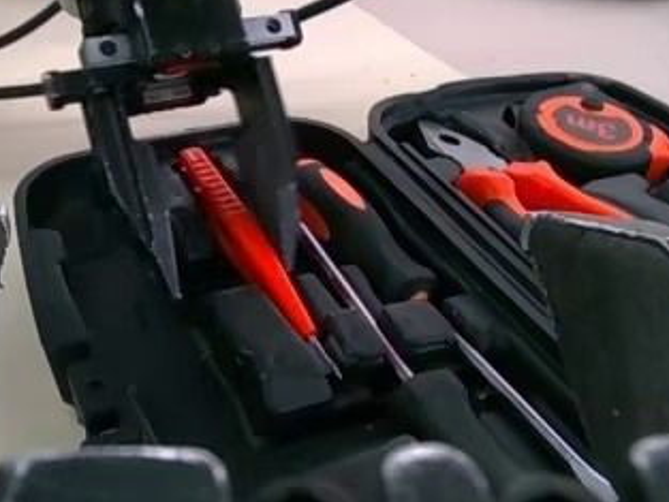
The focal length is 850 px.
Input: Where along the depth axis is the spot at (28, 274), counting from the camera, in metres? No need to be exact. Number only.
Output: 0.25
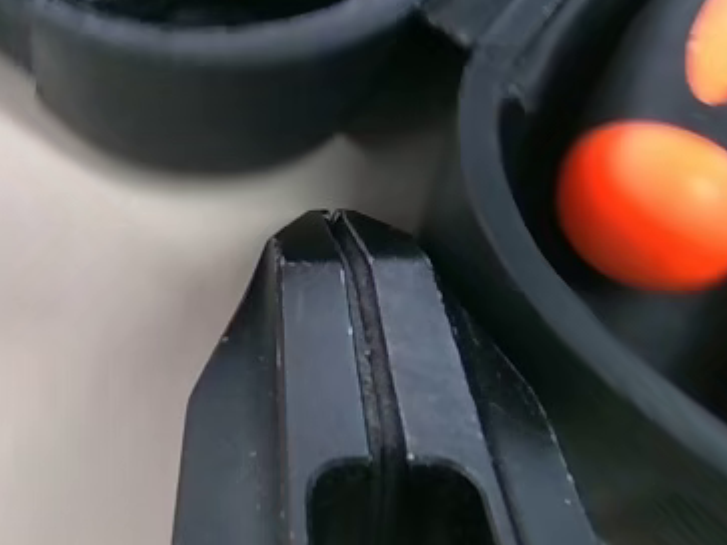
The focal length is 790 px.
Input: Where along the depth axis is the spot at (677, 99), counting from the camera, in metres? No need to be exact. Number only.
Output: 0.09
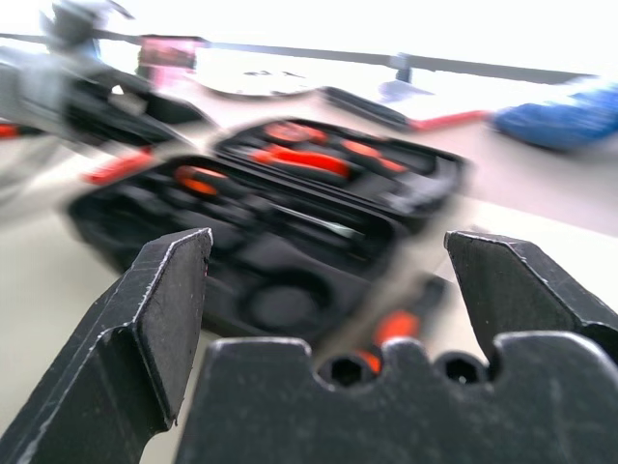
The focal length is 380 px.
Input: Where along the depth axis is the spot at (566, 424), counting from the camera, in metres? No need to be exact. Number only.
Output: 0.04
